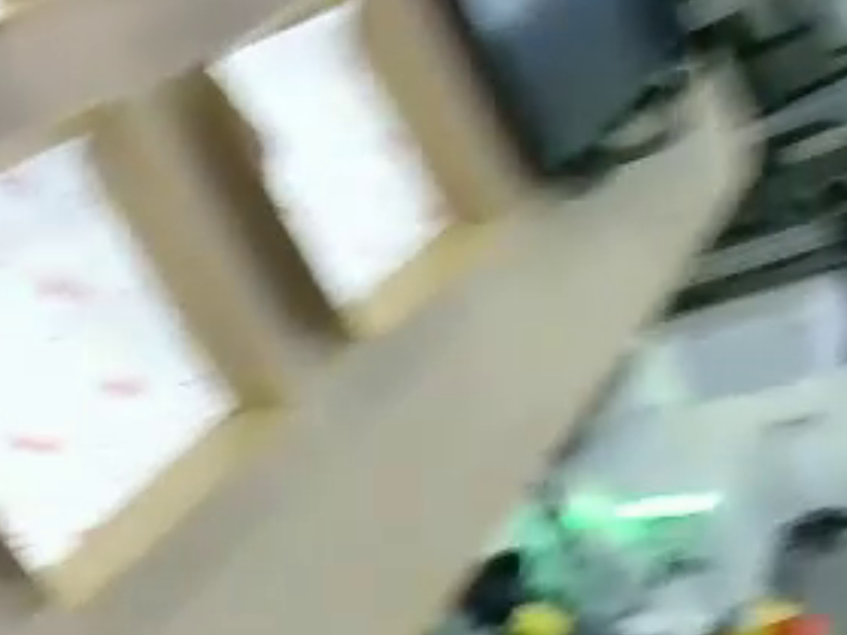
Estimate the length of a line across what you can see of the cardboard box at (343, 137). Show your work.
True span ≈ 15.2 cm
Opposite edges: (270, 24), (440, 287)
Span in pixels = √((440 - 270)² + (287 - 24)²) = 313 px
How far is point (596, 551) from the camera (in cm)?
86.6
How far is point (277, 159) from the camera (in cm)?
45.6
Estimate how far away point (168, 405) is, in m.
0.425
